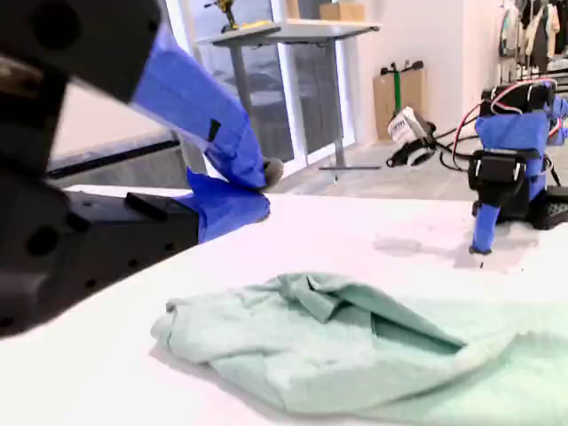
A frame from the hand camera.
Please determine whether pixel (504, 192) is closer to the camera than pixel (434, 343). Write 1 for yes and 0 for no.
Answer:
0
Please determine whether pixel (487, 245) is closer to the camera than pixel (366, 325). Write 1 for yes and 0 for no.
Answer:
0
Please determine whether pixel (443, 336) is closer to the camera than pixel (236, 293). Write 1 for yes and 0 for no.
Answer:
1
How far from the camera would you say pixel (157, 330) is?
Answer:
Around 0.193 meters.
